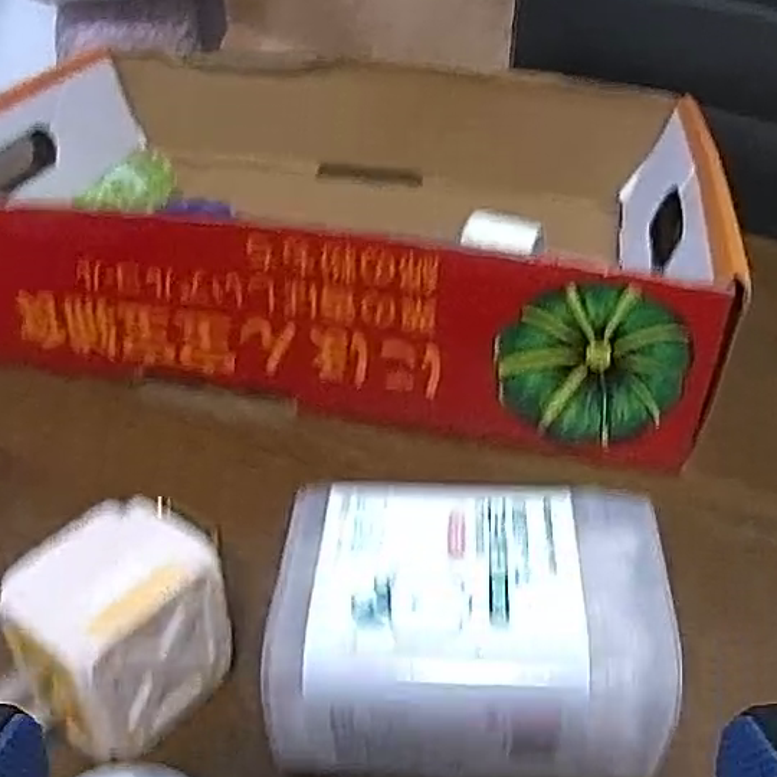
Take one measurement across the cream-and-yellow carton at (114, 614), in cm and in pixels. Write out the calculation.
Physical size ≈ 5.1 cm
Endpoints: (56, 531), (186, 714)
Apparent size = sqrt((186 - 56)^2 + (714 - 531)^2) = 224 px
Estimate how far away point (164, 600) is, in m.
0.177
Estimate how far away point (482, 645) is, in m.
0.166
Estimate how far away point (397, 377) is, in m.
0.276
